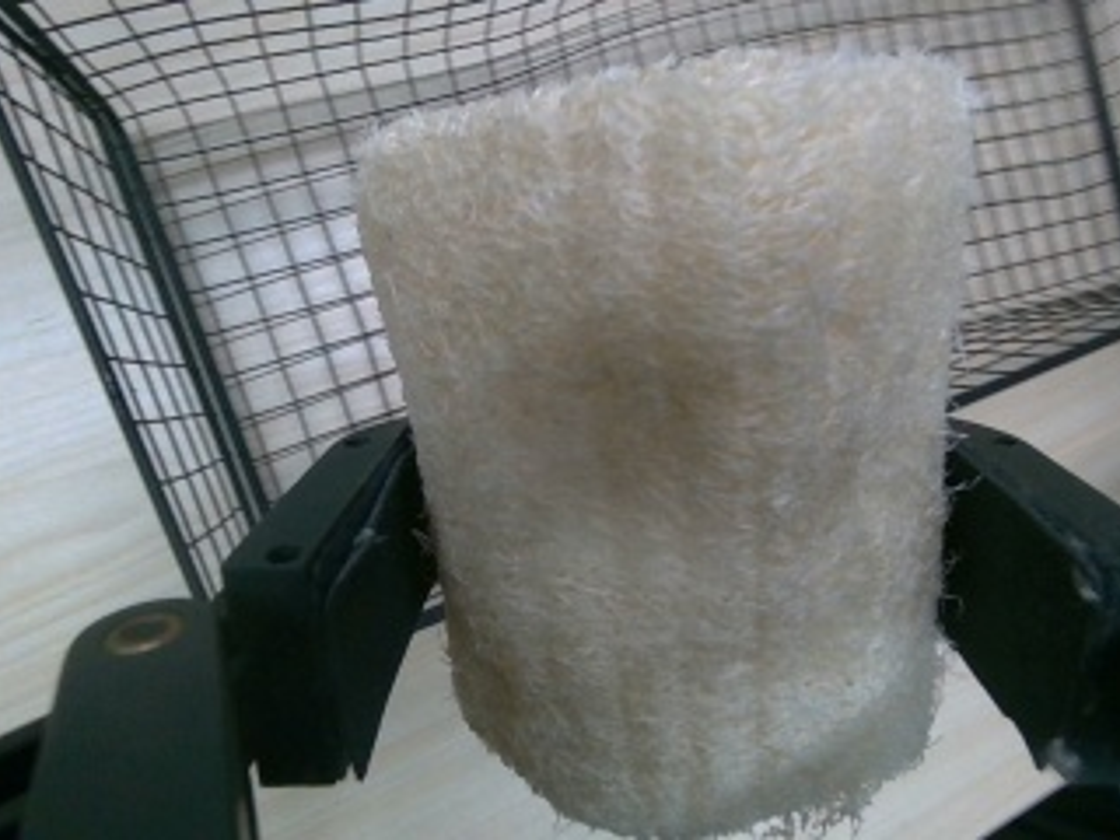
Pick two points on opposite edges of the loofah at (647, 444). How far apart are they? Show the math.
Actual size ≈ 5.2 cm
Opposite edges: (418, 444), (943, 444)
Size in pixels = 943 - 418 = 525 px
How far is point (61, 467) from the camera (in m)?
0.211
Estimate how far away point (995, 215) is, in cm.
30.7
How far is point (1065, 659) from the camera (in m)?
0.069
